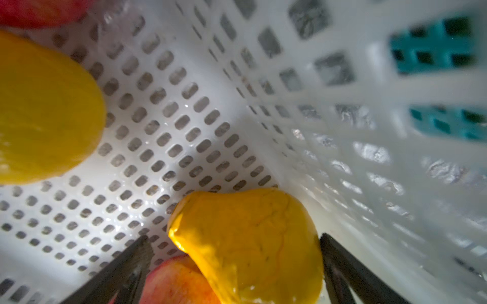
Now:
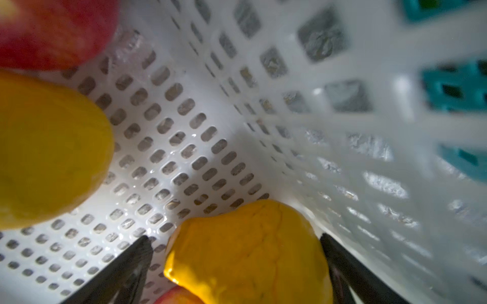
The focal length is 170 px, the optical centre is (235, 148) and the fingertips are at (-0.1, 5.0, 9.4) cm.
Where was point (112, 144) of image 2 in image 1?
[106, 113]
